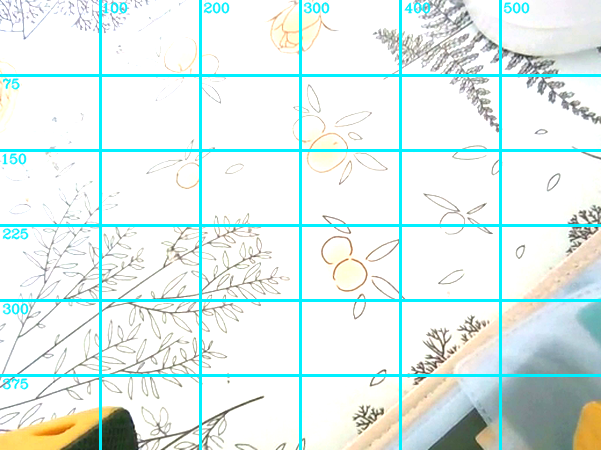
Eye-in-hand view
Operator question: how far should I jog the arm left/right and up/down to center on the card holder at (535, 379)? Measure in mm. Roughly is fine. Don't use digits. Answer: Right by forty-two millimetres, then up by two millimetres
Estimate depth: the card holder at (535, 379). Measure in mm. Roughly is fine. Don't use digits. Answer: One hundred four millimetres
